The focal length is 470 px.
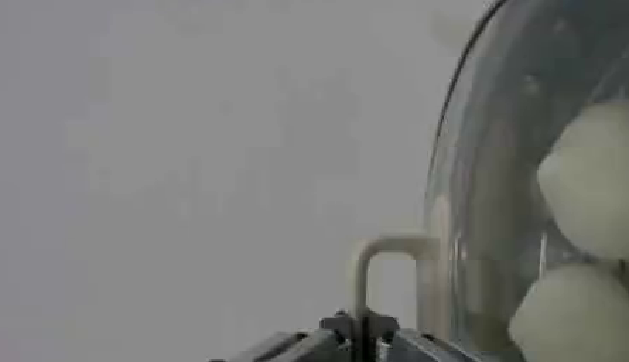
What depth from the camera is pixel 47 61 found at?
1.977ft

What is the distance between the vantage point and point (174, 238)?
558mm

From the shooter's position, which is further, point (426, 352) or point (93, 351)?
point (93, 351)

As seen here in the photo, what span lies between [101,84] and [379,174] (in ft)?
1.197

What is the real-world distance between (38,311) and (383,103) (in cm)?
47.6

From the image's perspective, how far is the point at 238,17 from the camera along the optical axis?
0.618 metres

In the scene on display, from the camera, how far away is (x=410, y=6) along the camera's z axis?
24.38 inches

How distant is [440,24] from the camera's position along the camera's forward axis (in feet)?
2.010

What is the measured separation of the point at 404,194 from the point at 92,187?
37.7cm

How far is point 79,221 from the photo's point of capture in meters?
0.561

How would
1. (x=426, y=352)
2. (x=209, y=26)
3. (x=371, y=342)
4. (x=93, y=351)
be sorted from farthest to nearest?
(x=209, y=26)
(x=93, y=351)
(x=371, y=342)
(x=426, y=352)

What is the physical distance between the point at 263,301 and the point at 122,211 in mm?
201

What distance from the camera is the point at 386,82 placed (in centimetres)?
59.7

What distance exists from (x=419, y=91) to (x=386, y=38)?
0.082 m

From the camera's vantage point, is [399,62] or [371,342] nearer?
[371,342]

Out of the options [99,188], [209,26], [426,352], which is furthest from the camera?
[209,26]

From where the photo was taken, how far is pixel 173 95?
0.596 meters

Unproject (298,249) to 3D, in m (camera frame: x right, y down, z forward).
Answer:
(-0.018, 0.082, 0.553)

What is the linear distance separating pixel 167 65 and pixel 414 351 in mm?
544

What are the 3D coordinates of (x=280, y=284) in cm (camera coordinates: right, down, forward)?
(-3.9, 12.2, 54.4)

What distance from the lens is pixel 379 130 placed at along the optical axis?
1.913ft

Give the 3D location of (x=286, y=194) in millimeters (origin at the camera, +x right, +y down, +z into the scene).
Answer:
(-34, 17, 569)

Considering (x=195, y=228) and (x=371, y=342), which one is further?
(x=195, y=228)
